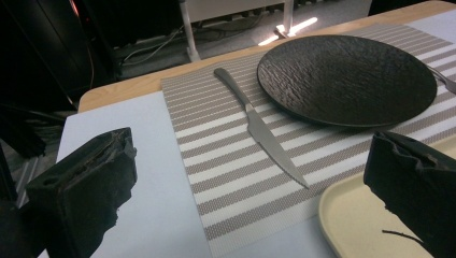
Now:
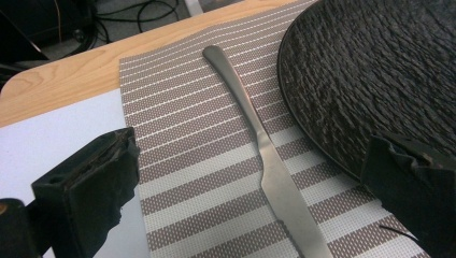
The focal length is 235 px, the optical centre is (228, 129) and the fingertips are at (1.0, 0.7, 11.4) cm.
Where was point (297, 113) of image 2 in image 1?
[270, 92]
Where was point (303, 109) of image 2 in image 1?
[273, 89]
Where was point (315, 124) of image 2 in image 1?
[281, 96]
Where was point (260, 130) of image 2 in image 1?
[248, 105]
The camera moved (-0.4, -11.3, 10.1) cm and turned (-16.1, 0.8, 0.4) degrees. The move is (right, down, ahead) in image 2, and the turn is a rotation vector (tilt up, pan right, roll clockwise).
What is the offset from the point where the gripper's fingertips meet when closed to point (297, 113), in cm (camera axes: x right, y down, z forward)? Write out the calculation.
In image 1: (270, 92)
Lens distortion: small
Without the rotation = (270, 92) rotated by (16.1, -0.8, -0.4) degrees = (270, 19)
Shift in y = 19 - 113 = -94 px
Pixels from centre = 19 - 129 = -110 px
Depth = (focal length * move down - pixels from centre * move ahead) / shift = (235 * (-11.3) - (-110) * 10.1) / (-94) = (-2655.5 - (-1111)) / (-94) = -1544.5 / (-94) = 16.4 cm
Right of the camera = (x - centre x) * depth / focal length = (297 - 228) * 16.4 / 235 = 4.8 cm
Down from the camera = (y - centre y) * depth / focal length = (113 - 129) * 16.4 / 235 = -1.1 cm
From the fingertips = (right, down, depth) - fingertips = (4.8, -1.1, 16.4) - (1.0, 0.7, 11.4) = (3.8, -1.8, 5.0) cm
Between the fingers? no
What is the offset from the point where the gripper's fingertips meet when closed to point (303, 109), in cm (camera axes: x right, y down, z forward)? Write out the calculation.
In image 1: (273, 89)
Lens distortion: small
Without the rotation = (273, 89) rotated by (16.1, -0.8, -0.4) degrees = (273, 15)
Shift in y = 15 - 109 = -94 px
Pixels from centre = 15 - 129 = -114 px
Depth = (focal length * move down - pixels from centre * move ahead) / shift = (235 * (-11.3) - (-114) * 10.1) / (-94) = (-2655.5 - (-1151.4)) / (-94) = -1504.1 / (-94) = 16.0 cm
Right of the camera = (x - centre x) * depth / focal length = (303 - 228) * 16.0 / 235 = 5.1 cm
Down from the camera = (y - centre y) * depth / focal length = (109 - 129) * 16.0 / 235 = -1.4 cm
From the fingertips = (right, down, depth) - fingertips = (5.1, -1.4, 16.0) - (1.0, 0.7, 11.4) = (4.1, -2.1, 4.6) cm
Between the fingers? no
